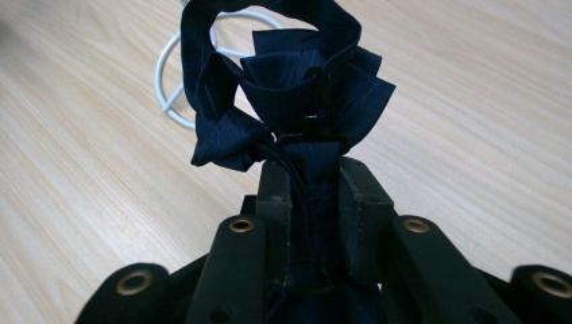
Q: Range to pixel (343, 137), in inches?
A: 3.6 inches.
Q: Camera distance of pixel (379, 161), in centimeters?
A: 23.1 centimeters.
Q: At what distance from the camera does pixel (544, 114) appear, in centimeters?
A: 23.0 centimeters.
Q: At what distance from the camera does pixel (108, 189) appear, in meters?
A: 0.246 meters.
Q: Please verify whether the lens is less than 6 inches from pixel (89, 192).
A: No.
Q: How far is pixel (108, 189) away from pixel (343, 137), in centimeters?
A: 23.0 centimeters.
